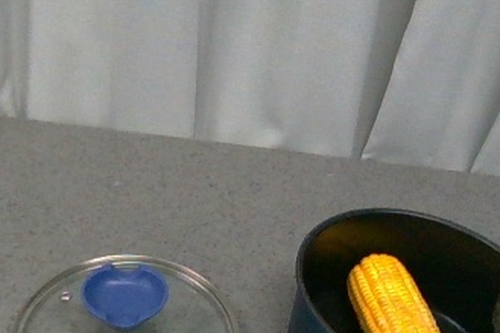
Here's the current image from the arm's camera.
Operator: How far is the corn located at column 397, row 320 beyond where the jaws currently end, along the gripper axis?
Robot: Approx. 22.9 cm.
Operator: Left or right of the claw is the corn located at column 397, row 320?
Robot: Right, that's it.
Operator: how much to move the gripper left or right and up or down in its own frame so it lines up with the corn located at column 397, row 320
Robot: The gripper should go 13.6 cm to the right and 21.5 cm down.
